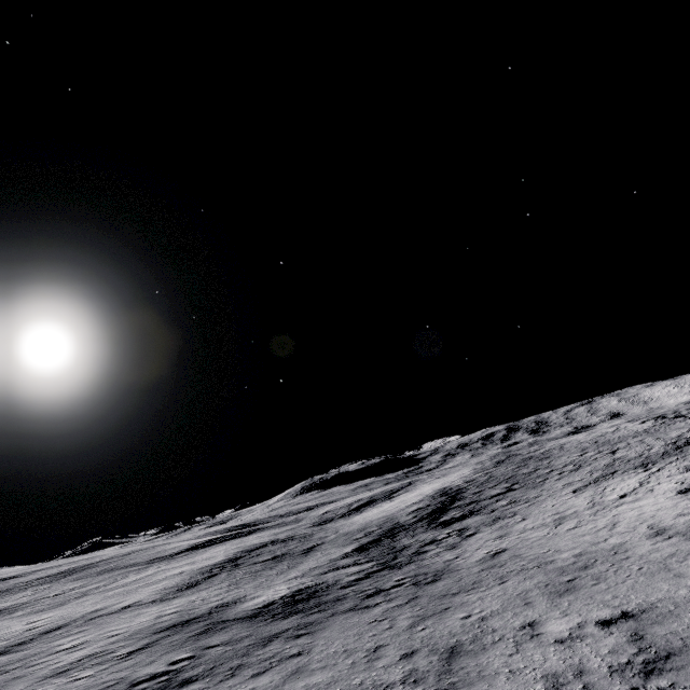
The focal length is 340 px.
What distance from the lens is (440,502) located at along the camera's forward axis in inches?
1204

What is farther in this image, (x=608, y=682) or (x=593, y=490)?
(x=593, y=490)

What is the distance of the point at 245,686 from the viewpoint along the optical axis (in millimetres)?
8914

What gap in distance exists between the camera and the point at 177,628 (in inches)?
586

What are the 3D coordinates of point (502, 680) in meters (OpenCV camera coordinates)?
(3.24, 6.90, 7.09)

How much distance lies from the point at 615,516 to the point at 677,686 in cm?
1278

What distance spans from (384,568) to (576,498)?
13.0 meters

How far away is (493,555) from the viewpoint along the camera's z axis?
51.0 feet

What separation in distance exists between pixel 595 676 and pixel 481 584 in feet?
21.1

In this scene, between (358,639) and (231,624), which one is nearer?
(358,639)

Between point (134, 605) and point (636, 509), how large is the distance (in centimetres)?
2843

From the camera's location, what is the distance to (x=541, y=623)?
8898mm

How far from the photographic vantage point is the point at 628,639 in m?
7.40

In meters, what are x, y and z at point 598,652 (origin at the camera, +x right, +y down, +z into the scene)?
(5.31, 6.43, 7.21)

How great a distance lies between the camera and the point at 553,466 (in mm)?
31766

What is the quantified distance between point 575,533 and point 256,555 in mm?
23923

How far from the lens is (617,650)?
7.14 metres

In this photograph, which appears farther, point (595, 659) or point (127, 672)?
point (127, 672)

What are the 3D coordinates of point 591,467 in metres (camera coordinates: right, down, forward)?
(19.61, 9.74, 27.47)

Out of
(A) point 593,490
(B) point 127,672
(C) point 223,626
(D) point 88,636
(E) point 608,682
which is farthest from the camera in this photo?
(A) point 593,490

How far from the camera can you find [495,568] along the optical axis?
1383 cm

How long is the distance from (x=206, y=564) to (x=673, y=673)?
32.3 meters

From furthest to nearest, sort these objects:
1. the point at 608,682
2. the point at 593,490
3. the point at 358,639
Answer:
the point at 593,490, the point at 358,639, the point at 608,682
